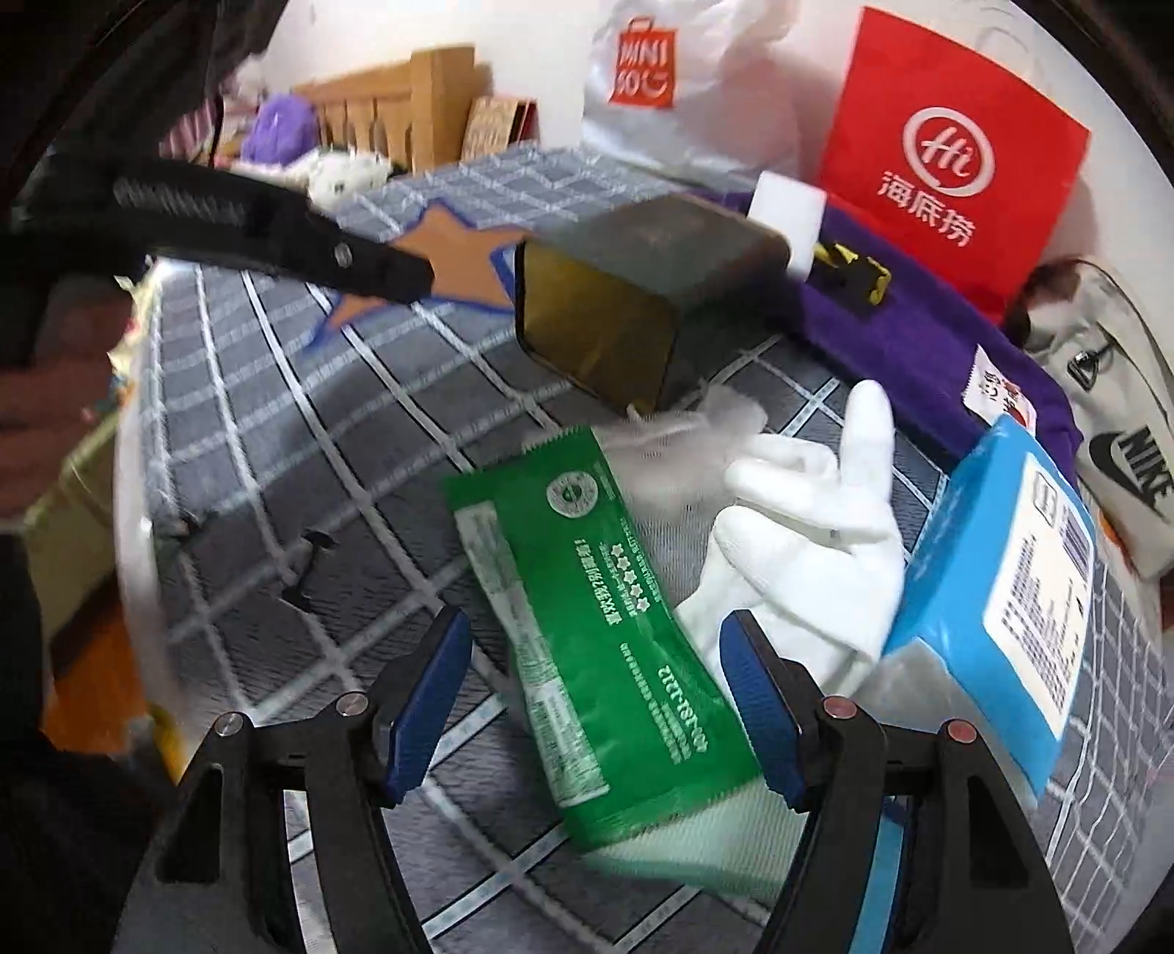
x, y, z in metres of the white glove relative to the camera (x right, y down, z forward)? (0.060, 0.013, 0.118)
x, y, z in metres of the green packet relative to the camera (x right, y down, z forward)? (0.002, 0.036, 0.125)
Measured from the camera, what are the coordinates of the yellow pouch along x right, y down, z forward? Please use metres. (0.188, -0.169, 0.262)
